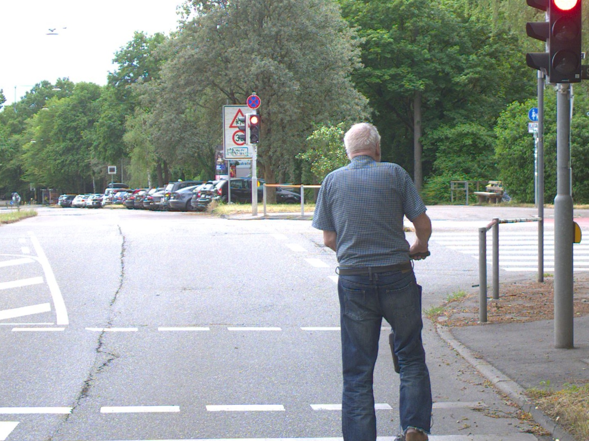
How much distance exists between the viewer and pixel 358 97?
5185 cm

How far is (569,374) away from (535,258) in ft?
45.0

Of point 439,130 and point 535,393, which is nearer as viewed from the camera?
point 535,393

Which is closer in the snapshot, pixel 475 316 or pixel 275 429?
pixel 275 429

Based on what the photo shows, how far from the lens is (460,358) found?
1240 cm

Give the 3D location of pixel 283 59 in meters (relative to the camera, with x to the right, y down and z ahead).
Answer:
(-0.39, -5.55, 50.25)

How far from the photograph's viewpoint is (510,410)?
31.8 ft

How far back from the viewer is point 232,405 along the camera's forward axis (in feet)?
32.6

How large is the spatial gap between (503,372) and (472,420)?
2079 millimetres

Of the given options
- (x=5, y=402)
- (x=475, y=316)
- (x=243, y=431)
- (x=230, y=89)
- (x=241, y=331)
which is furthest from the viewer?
(x=230, y=89)

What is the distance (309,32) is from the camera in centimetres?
5184

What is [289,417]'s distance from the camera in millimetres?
9544

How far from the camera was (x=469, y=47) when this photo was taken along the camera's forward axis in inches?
2387

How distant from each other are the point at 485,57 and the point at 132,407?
172ft

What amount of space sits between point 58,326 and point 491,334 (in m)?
4.32

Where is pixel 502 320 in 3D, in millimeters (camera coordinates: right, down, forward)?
(2140, 1025, 14931)

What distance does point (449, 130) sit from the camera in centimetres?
6132

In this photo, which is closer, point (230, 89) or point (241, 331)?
point (241, 331)

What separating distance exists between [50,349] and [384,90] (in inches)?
2018

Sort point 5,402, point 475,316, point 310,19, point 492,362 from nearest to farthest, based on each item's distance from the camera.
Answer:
point 5,402
point 492,362
point 475,316
point 310,19

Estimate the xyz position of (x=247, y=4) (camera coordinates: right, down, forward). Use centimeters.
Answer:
(-165, -755, 5105)

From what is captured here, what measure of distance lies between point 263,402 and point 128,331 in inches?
178

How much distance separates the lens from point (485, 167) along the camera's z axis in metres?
59.7
